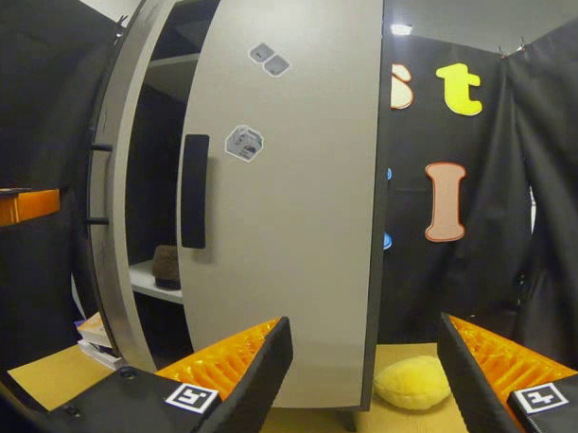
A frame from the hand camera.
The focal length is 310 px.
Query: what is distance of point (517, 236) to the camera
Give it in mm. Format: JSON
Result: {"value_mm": 862}
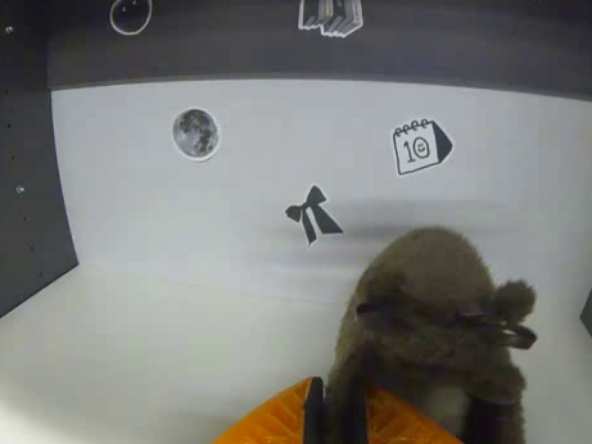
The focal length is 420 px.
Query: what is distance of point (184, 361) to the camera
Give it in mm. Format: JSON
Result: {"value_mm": 277}
